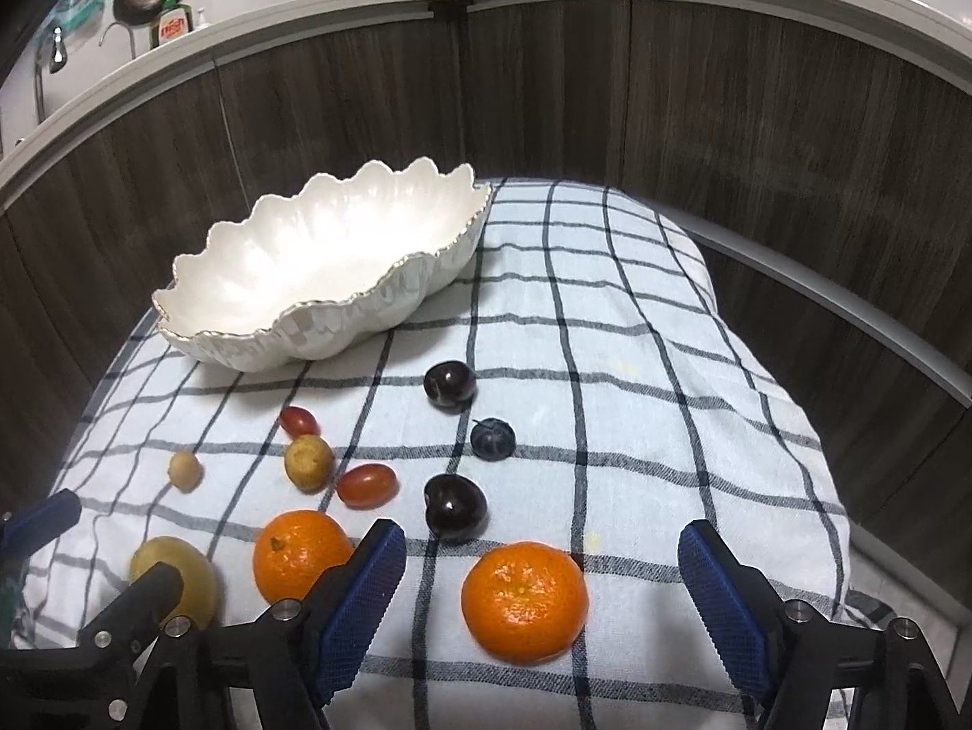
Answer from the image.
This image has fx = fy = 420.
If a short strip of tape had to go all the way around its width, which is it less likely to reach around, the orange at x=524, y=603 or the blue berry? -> the orange
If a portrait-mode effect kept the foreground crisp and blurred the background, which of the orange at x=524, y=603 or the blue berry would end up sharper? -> the orange
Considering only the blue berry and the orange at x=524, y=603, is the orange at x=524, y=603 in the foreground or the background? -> the foreground
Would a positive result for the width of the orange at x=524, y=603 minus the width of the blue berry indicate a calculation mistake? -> no
